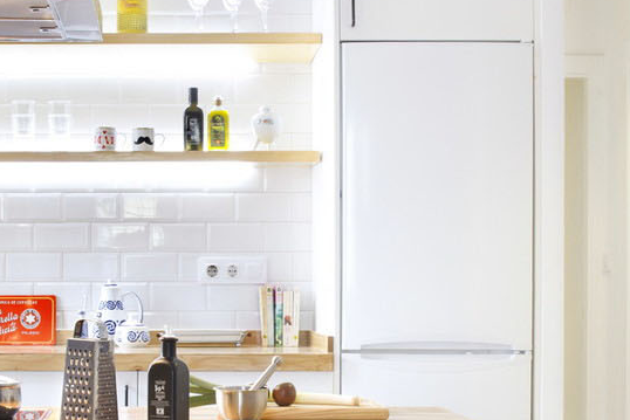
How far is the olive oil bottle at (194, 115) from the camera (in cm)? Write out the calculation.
Edges: (193, 87), (193, 151)
Actual size ≈ 24.4 cm
Size in pixels = 151 − 87 = 64 px
Focal length ≈ 1190 px
Distance from the camera = focal length × actual size / size in pixels = 1190 × 24.4 / 64 = 453.7 cm
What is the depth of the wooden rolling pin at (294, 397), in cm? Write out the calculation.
Edges: (273, 402), (374, 403)
Actual size ≈ 25.7 cm
Size in pixels = √((374 − 273)² + (403 − 402)²) = 101 px
Distance from the camera = focal length × actual size / size in pixels = 1190 × 25.7 / 101 = 302.8 cm
